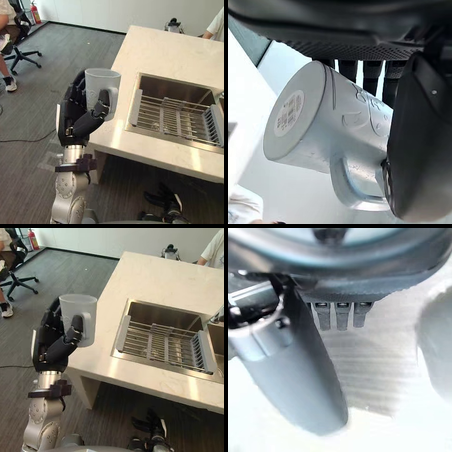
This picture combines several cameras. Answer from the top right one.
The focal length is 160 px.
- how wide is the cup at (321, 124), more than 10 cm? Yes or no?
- No
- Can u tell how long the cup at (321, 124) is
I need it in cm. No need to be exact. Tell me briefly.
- The real-world length of the cup at (321, 124) comes to approximately 8 cm.
